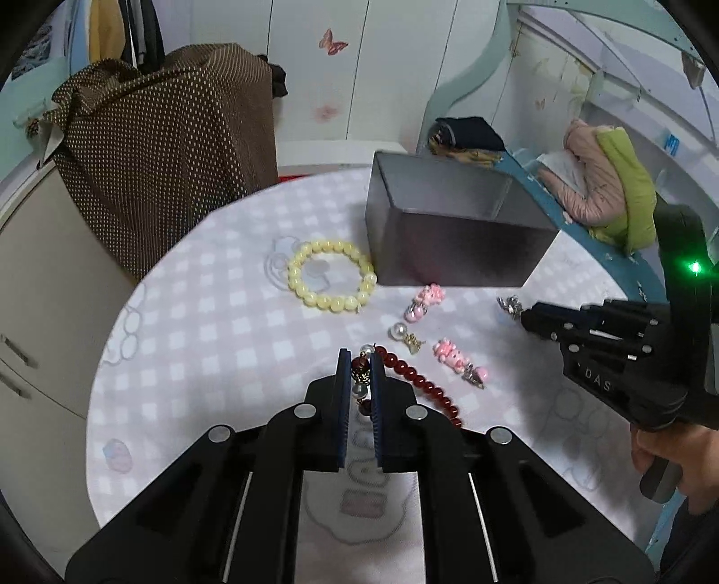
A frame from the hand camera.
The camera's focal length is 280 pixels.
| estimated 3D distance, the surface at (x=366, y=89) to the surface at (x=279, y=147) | 19.0 inches |
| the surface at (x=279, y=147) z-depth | 42.3 inches |
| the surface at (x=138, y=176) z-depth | 16.9 inches |
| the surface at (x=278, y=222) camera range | 9.4 inches |
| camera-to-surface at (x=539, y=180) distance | 44.7 inches |
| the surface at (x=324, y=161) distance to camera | 39.3 inches |
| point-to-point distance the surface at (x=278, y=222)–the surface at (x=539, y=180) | 56.8 inches |
